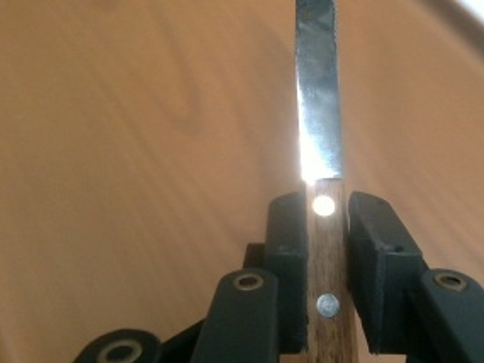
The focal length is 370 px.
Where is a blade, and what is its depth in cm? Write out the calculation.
Position in the image: (316, 63)
Endpoints: (297, 91), (339, 89)
Size in pixels = √((339 - 297)² + (91 - 89)²) = 42 px
Actual size ≈ 1.2 cm
Depth = focal length · actual size / size in pixels = 370 · 1.2 / 42 = 10.6 cm
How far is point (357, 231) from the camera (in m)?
0.09
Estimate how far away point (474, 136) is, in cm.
17.2
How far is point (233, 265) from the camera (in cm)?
15.9
